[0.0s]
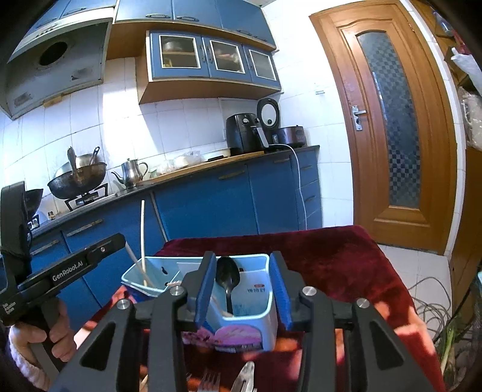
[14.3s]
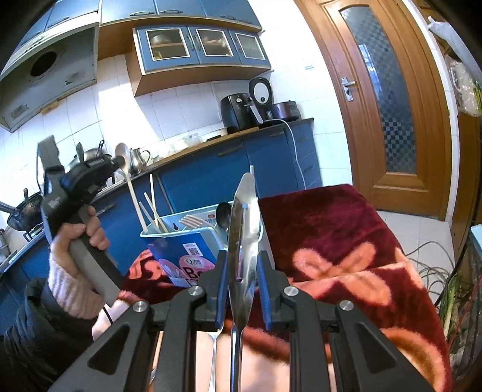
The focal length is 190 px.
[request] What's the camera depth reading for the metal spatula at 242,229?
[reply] ~124 millimetres
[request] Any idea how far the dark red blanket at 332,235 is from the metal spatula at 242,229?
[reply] ~237 millimetres
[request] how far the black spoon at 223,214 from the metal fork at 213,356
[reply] ~189 millimetres
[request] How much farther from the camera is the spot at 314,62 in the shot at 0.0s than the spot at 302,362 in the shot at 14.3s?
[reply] 980 millimetres
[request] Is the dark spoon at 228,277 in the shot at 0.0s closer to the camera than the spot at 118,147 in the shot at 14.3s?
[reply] Yes
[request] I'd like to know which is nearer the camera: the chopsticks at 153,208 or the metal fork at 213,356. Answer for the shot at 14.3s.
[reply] The metal fork
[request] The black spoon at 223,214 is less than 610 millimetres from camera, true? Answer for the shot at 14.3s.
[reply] Yes
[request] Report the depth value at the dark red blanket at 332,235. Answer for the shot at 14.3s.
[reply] ~297 millimetres
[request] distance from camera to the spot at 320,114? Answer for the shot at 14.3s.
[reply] ~1229 millimetres
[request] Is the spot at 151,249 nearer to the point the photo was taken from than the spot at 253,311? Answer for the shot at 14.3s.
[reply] No
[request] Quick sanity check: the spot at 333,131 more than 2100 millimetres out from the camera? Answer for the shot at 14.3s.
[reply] No
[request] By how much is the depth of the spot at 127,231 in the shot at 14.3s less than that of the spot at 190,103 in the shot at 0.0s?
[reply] 543 millimetres
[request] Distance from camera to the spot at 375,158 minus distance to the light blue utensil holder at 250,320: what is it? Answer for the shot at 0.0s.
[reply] ~834 millimetres
